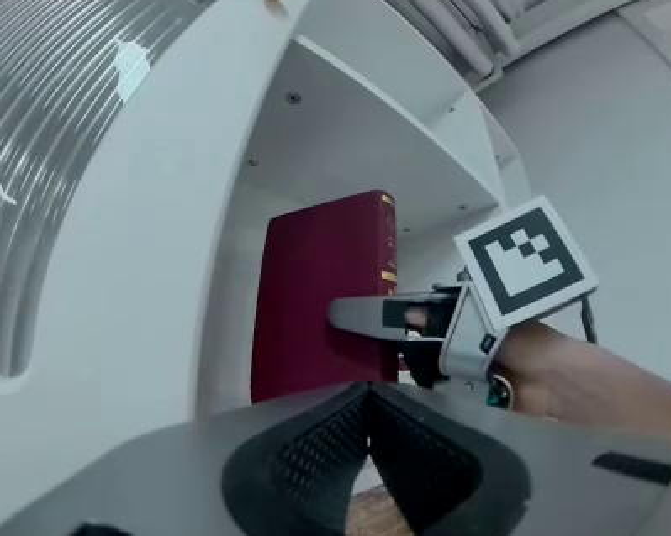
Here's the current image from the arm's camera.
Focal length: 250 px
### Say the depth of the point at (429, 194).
14.5 inches

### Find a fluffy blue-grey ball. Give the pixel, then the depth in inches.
not visible

